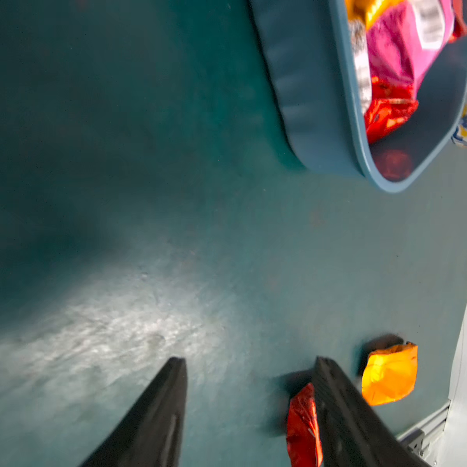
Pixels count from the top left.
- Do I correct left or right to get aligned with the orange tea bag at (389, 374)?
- right
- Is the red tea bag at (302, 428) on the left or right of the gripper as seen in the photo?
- right
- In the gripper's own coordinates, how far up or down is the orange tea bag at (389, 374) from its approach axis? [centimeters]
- down 20.9 centimeters
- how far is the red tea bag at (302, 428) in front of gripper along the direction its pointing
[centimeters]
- 6.2 centimeters
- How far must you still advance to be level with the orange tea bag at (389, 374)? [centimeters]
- 14.9 centimeters
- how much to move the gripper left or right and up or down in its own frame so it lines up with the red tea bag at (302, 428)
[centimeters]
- right 4.2 centimeters, down 15.0 centimeters
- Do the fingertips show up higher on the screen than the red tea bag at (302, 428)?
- yes
